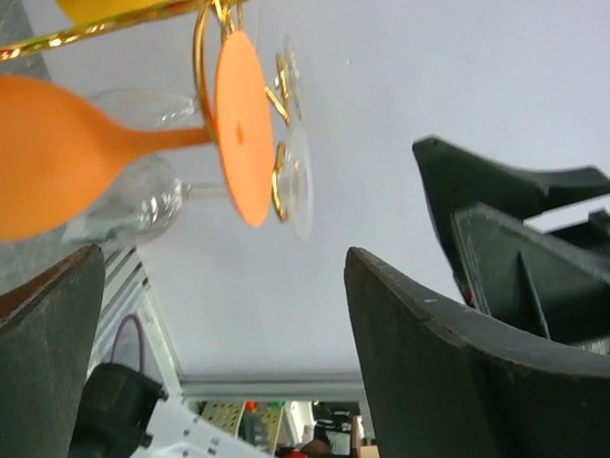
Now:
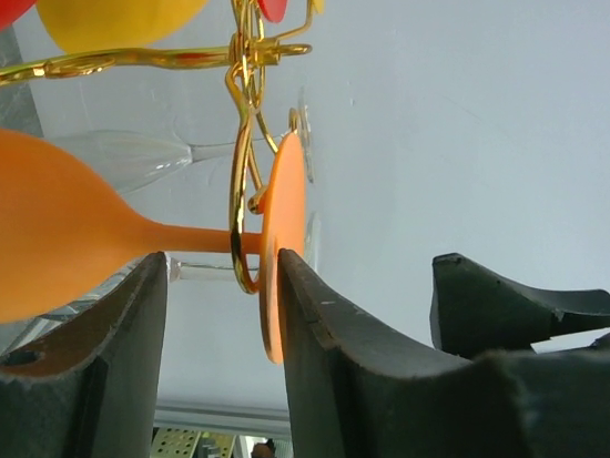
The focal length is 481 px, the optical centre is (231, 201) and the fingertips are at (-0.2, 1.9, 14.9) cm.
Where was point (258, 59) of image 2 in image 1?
out of view
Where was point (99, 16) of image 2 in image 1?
out of view
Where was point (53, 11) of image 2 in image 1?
out of view
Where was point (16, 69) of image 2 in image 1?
[35, 41]
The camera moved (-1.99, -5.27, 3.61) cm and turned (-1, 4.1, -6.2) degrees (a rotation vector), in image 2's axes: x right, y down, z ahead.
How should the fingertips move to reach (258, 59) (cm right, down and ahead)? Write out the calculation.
In image 1: out of view, so can't triangulate
Depth ≈ 21.9 cm
Right of the camera = (x - centre x) · depth / focal length = (258 - 231) · 21.9 / 481 = 1.2 cm
Down from the camera = (y - centre y) · depth / focal length = (59 - 201) · 21.9 / 481 = -6.5 cm
Offset = (right, down, depth) - fingertips = (1.2, -6.5, 21.9) - (-0.2, 1.9, 14.9) = (1.4, -8.4, 7.0) cm
Between the fingers? no
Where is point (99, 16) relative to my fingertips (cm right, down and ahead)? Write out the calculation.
In image 1: out of view, so can't triangulate
Depth ≈ 28.7 cm
Right of the camera = (x - centre x) · depth / focal length = (99 - 231) · 28.7 / 481 = -7.9 cm
Down from the camera = (y - centre y) · depth / focal length = (16 - 201) · 28.7 / 481 = -11.0 cm
Offset = (right, down, depth) - fingertips = (-7.9, -11.0, 28.7) - (-0.2, 1.9, 14.9) = (-7.7, -12.9, 13.8) cm
Between the fingers? no
